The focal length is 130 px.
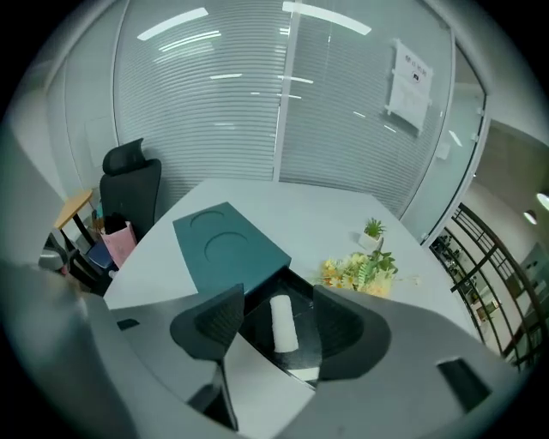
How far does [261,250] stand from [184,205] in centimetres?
40.6

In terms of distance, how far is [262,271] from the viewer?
19.7 cm

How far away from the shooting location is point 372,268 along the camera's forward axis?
211mm

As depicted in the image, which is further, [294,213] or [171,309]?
[294,213]

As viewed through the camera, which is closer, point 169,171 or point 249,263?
point 249,263

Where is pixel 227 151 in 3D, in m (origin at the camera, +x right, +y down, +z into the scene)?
(-0.254, -0.368, 0.610)

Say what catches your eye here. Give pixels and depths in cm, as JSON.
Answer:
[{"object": "small white roll", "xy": [283, 322], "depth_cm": 16.4}]

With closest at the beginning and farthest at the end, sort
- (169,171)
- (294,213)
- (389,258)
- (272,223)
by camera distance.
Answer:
(389,258) → (272,223) → (294,213) → (169,171)

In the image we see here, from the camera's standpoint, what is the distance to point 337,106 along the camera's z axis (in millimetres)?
473

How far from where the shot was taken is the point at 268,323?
183 millimetres

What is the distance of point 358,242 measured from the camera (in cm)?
37.0

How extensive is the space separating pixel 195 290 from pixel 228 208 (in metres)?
0.20

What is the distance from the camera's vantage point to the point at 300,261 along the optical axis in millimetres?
301

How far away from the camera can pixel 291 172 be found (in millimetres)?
695

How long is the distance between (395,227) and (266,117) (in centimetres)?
77.6

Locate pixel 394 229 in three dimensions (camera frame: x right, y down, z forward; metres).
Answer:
(0.509, 0.034, 0.447)

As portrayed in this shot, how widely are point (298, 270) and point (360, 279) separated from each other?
0.433 feet

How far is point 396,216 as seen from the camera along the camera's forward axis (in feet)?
2.89
